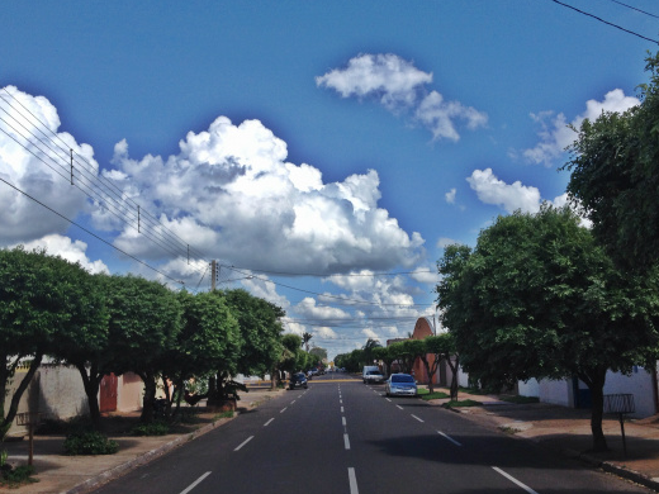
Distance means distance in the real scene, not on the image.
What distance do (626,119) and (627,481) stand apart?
683 cm

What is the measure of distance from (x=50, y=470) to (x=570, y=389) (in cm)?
2181

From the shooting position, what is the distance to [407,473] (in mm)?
13555

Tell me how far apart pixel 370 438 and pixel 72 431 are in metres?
8.48

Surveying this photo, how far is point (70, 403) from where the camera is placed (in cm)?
2889

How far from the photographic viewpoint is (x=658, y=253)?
330 inches

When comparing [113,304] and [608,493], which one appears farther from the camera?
[113,304]

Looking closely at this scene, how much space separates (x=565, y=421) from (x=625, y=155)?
57.8 ft

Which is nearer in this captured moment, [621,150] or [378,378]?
[621,150]

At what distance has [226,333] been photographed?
24.2 m

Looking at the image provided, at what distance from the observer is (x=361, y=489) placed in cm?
1178

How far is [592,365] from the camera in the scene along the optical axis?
14262mm

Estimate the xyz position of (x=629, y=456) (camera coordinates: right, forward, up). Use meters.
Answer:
(6.52, 14.35, -4.56)

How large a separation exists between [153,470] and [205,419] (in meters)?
13.8

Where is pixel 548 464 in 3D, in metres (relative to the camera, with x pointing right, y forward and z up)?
(4.86, 14.73, -4.83)

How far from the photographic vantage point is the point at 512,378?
16057 mm

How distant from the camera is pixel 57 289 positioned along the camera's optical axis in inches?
509

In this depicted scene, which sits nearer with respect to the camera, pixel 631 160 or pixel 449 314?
pixel 631 160

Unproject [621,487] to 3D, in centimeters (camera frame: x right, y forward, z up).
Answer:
(521, 1178, -428)

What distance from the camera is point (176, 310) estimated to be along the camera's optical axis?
19.5 metres

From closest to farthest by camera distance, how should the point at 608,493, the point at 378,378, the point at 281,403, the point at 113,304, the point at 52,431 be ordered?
1. the point at 608,493
2. the point at 113,304
3. the point at 52,431
4. the point at 281,403
5. the point at 378,378

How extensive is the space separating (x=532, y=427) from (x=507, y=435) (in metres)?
1.78

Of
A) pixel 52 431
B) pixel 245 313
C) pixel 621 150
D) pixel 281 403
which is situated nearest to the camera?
pixel 621 150
